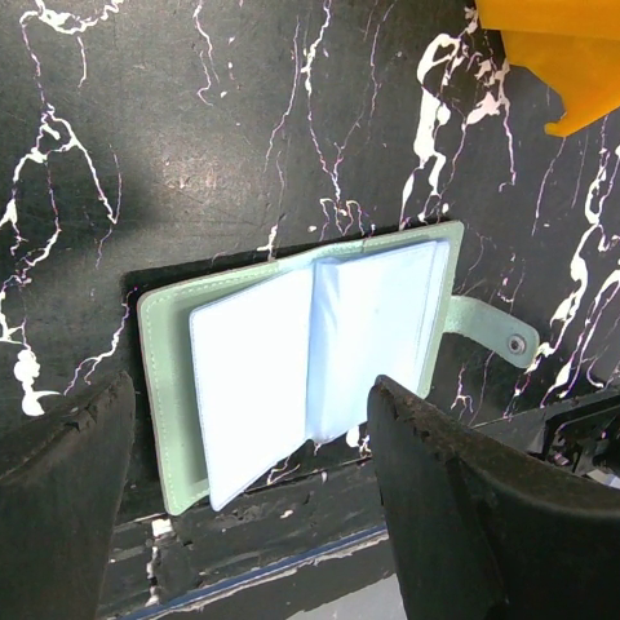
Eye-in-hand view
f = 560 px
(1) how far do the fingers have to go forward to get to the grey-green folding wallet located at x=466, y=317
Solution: roughly 0.100 m
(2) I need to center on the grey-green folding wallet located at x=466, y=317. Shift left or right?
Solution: right
